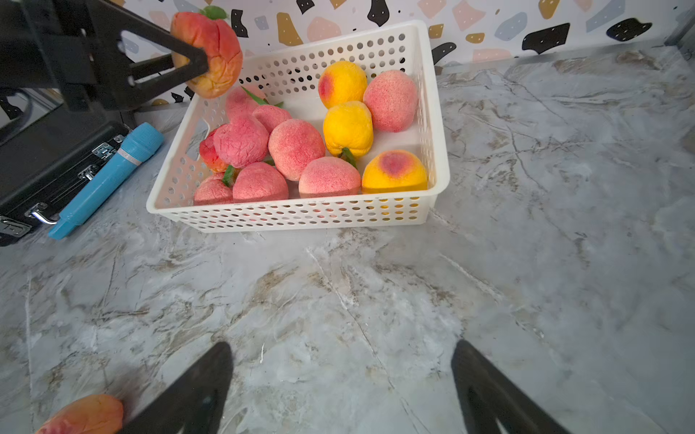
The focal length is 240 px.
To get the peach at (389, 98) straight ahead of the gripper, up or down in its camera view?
Up

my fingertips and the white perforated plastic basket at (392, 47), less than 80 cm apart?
Yes

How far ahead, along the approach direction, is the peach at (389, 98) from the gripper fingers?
26.6 cm

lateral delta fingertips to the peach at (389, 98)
Right 5.5 cm

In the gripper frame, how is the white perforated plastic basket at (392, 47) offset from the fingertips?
Right 6.7 cm, up 13.3 cm, forward 34.8 cm

